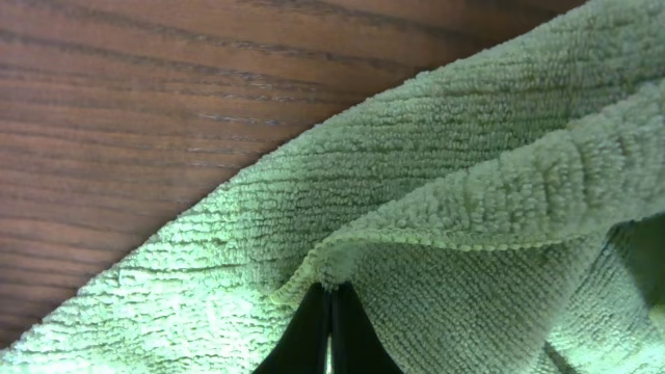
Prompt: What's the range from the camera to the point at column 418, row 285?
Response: 4.1 in

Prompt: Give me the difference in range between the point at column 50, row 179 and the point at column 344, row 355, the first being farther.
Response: 2.5 in

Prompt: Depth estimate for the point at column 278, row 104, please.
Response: 4.6 in

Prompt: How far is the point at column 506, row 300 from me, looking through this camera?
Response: 4.1 in

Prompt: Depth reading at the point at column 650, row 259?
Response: 4.0 in

